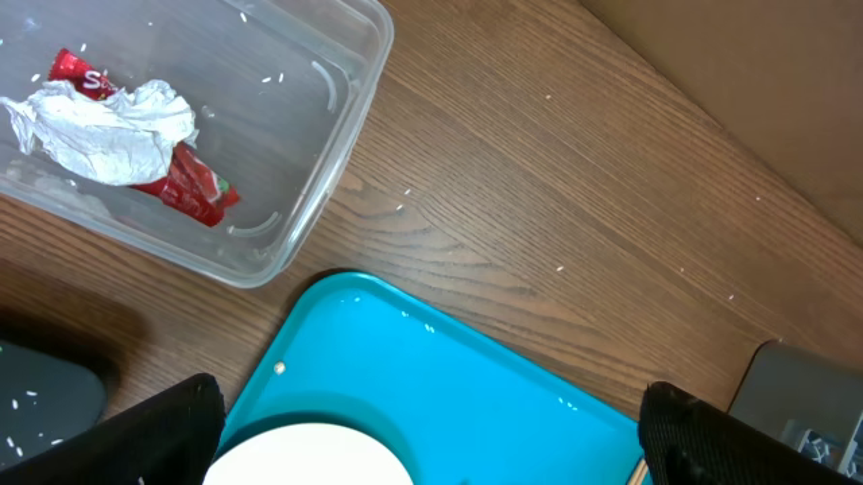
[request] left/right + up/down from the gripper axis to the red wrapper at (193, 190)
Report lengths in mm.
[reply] left: 163 millimeters / down: 26 millimeters
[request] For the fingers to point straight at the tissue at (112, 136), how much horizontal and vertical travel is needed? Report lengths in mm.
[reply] left: 195 millimeters / up: 15 millimeters
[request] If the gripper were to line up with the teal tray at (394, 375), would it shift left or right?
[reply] left
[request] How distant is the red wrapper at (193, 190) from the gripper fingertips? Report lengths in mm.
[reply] roughly 268 millimeters
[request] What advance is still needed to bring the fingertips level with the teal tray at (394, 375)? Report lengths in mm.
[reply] roughly 213 millimeters
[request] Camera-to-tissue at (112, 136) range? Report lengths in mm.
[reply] roughly 264 millimeters
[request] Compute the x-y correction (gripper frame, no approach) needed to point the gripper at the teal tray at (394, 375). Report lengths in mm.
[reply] left: 33 millimeters / down: 191 millimeters
